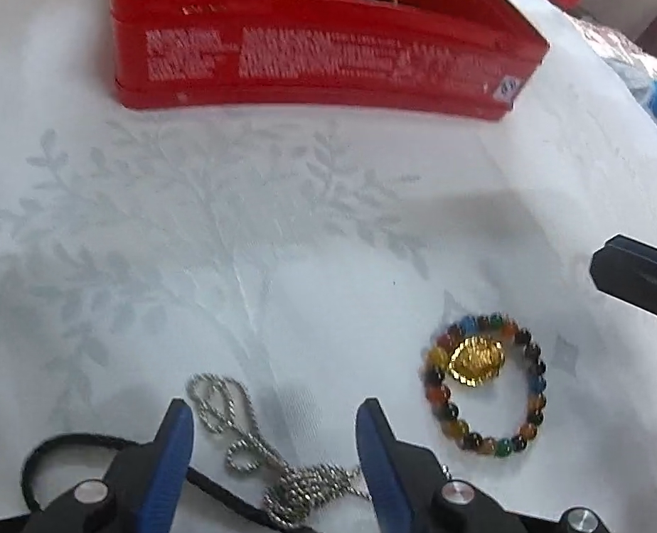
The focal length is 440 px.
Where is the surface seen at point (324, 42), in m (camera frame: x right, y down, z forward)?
(0.001, -0.109, 0.194)

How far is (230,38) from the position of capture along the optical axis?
179 mm

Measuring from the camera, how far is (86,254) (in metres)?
0.15

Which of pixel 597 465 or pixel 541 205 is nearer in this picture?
pixel 597 465

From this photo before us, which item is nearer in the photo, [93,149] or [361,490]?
[361,490]

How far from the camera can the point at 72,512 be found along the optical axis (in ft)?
0.20

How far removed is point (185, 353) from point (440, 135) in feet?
0.62

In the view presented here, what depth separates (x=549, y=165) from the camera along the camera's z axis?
268 millimetres

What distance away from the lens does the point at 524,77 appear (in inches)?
9.46

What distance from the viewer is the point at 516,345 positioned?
187 millimetres

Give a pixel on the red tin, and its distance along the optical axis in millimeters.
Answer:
[316,60], 203 millimeters

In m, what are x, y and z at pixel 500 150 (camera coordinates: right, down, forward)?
(0.110, -0.075, 0.257)

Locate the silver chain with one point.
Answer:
[273,465]

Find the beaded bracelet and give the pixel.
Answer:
(486, 386)

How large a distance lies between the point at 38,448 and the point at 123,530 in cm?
7.9

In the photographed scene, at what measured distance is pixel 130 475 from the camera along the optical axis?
0.254 feet

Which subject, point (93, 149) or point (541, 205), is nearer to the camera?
point (93, 149)

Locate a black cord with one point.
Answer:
(80, 439)

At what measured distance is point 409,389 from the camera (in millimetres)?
163

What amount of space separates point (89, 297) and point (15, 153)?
0.310 ft
